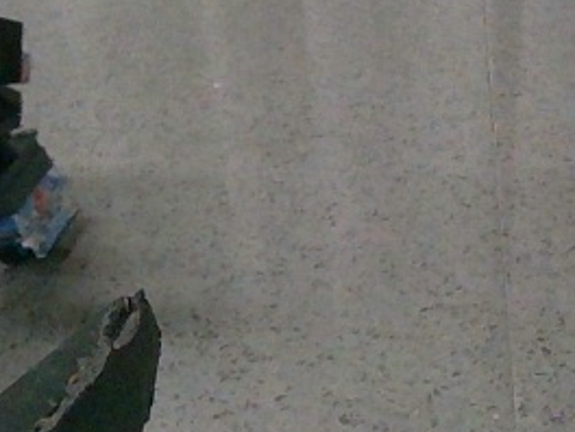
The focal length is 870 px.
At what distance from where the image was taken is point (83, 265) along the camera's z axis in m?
0.381

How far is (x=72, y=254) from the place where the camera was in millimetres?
389

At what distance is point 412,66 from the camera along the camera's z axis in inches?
19.79

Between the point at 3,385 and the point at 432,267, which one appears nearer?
the point at 3,385

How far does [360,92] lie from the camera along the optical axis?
483 millimetres

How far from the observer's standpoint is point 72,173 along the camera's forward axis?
44.0 centimetres

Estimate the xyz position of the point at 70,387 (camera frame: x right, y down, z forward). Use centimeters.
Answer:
(-2.0, 1.5, 8.6)

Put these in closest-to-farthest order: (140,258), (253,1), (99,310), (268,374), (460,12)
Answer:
(268,374) < (99,310) < (140,258) < (460,12) < (253,1)

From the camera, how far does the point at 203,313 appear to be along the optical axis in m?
0.350

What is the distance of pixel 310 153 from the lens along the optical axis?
436mm

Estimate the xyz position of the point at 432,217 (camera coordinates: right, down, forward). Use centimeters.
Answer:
(6.5, 0.0, 38.5)

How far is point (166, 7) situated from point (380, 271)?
1.043ft

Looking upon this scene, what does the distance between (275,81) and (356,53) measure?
0.192ft

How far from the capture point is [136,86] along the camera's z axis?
51.2 centimetres

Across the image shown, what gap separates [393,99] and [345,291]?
0.515 feet

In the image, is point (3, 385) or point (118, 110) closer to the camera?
point (3, 385)

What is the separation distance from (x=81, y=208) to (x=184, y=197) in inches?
1.82

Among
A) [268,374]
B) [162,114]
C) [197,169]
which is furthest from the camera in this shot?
[162,114]

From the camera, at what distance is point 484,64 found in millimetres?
498

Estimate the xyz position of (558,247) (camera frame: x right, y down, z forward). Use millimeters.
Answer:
(115, 14, 360)

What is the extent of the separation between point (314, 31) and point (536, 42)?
0.142m

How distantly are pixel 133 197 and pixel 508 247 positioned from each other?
0.174m

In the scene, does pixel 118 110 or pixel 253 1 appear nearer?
pixel 118 110
